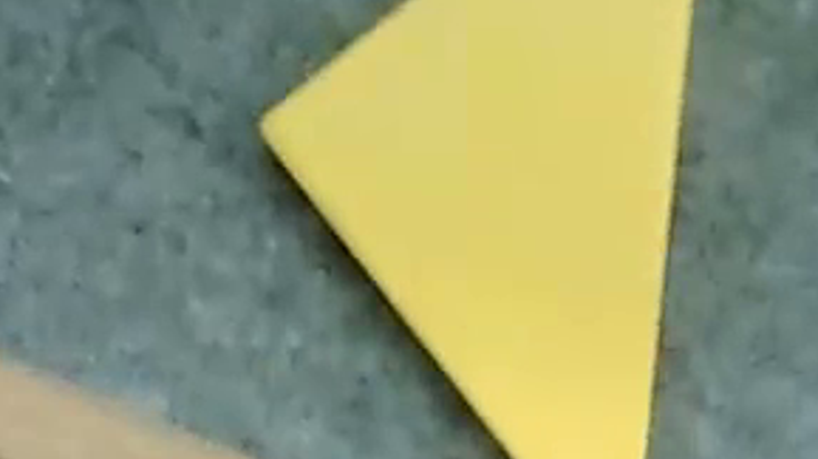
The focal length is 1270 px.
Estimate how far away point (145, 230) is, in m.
0.161
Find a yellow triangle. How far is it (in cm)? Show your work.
Location: (485, 145)
Endpoints: (266, 131), (671, 174)
Size in the image = √((671 - 266)² + (174 - 131)²) = 407 px
Real size ≈ 4.9 cm
Depth = focal length × real size / size in the image = 1270 × 4.9 / 407 = 15.3 cm
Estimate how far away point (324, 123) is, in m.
0.154
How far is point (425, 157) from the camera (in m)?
0.154
